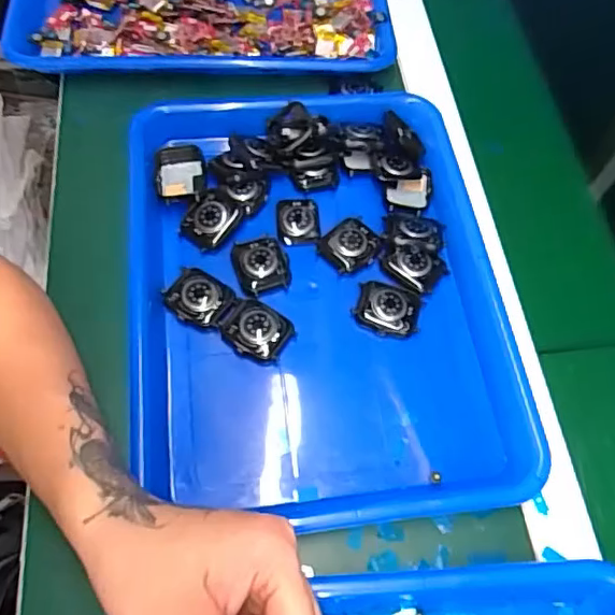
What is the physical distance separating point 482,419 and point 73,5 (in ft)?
1.62

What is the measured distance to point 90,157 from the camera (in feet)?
1.73

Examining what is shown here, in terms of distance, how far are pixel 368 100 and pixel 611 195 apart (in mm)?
513

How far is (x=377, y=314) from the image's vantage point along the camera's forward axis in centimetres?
41.8

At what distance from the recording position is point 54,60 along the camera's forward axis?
1.610ft

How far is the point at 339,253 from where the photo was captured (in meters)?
0.44

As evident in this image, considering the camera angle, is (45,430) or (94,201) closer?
(45,430)

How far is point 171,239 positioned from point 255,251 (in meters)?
0.06

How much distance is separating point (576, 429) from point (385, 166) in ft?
0.78

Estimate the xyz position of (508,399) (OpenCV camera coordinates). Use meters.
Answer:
(0.129, 0.059, 0.387)

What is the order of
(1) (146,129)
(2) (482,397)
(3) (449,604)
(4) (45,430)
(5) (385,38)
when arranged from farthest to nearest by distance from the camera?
(5) (385,38) → (1) (146,129) → (2) (482,397) → (3) (449,604) → (4) (45,430)

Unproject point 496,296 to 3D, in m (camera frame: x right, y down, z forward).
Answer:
(0.132, -0.008, 0.420)

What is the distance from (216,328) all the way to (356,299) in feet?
0.33

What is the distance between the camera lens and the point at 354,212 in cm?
46.5

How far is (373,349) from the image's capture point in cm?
41.8

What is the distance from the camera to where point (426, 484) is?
14.62 inches

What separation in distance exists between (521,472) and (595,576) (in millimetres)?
65

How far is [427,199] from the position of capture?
0.47 metres

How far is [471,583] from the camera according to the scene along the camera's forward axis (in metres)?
0.33

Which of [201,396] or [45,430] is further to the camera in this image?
[201,396]

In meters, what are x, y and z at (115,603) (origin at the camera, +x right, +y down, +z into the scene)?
(-0.077, 0.120, 0.243)

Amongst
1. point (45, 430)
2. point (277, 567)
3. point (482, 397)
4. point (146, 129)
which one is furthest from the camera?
point (146, 129)
